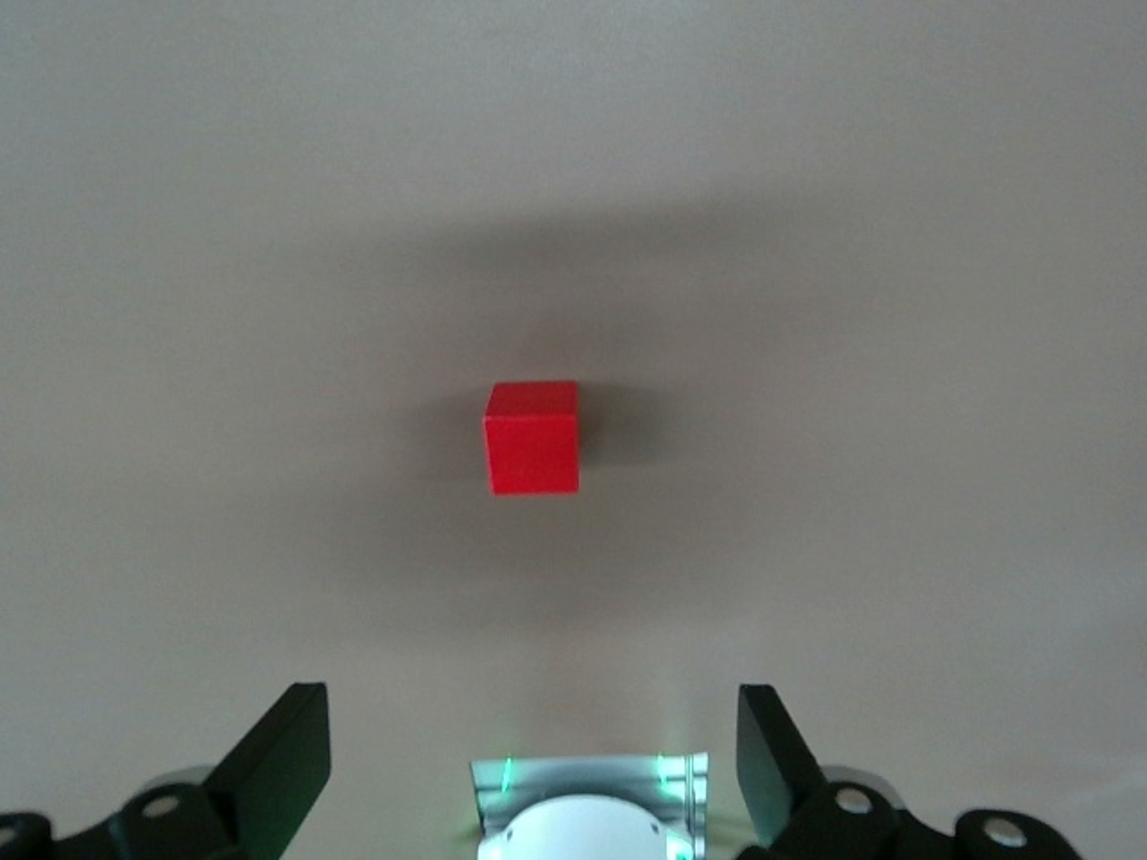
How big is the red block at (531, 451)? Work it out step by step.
Physical size ≈ 6.5 cm
Edge pixels: (531, 382), (531, 493)
Size in pixels = 493 − 382 = 111 px
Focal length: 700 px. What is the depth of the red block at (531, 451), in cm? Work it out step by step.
Depth = focal length × physical size / size in pixels = 700 × 6.5 / 111 = 41.0 cm
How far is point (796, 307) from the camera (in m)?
0.40
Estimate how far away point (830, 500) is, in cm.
45.7
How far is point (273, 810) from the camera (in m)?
0.12
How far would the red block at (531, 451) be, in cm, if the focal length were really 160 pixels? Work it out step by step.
Depth = focal length × physical size / size in pixels = 160 × 6.5 / 111 = 9.4 cm
